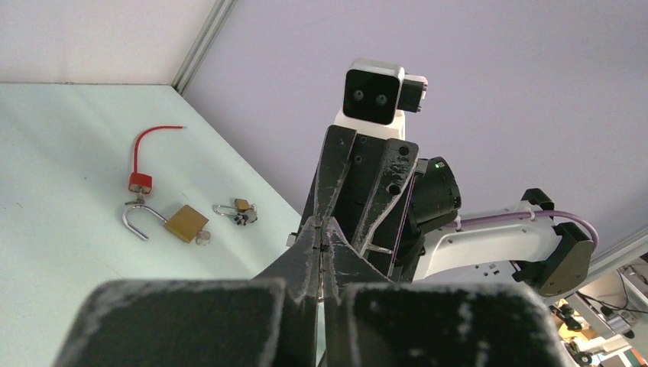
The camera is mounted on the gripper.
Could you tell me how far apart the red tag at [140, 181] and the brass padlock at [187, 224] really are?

10.8 cm

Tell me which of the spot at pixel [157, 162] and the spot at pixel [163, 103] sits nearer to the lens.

the spot at pixel [157, 162]

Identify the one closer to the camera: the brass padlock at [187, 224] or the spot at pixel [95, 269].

the spot at pixel [95, 269]

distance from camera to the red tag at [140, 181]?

55.6 cm

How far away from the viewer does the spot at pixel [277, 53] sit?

80.3 cm

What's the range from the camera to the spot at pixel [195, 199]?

63.6 cm

